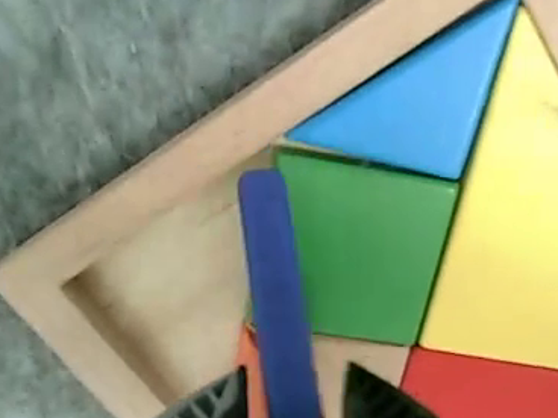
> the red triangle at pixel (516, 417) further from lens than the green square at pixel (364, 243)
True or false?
True.
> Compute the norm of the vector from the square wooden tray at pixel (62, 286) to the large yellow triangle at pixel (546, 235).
103 mm.
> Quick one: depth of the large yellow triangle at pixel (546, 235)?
146 mm.
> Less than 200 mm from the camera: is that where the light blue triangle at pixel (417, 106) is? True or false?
True.
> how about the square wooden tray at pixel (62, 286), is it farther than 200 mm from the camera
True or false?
False.
